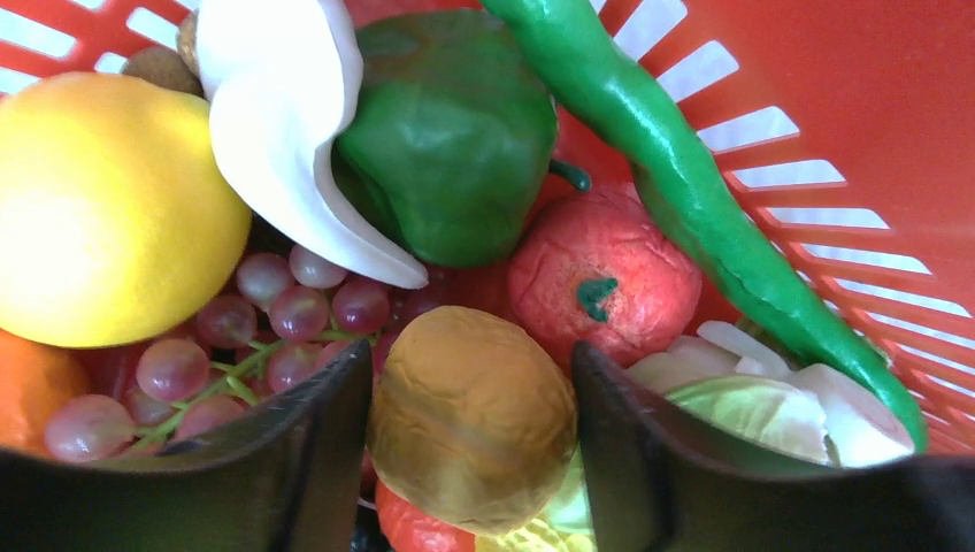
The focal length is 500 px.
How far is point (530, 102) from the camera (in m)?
0.124
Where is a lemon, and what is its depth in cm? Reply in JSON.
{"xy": [104, 207], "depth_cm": 11.5}
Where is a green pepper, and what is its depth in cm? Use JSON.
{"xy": [454, 127], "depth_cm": 12.2}
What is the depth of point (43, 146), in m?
0.112
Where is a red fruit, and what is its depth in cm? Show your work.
Pixel: (604, 270)
Endpoints: (542, 215), (653, 352)
Apparent span = sqrt((653 - 542)^2 + (352 - 215)^2) = 176 px
Actual span ≈ 5.3 cm
Depth = focal length * actual span / apparent span = 500 * 5.3 / 176 = 15.1 cm
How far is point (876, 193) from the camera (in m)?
0.097
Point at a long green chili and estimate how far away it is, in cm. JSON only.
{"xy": [678, 173], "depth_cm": 12.0}
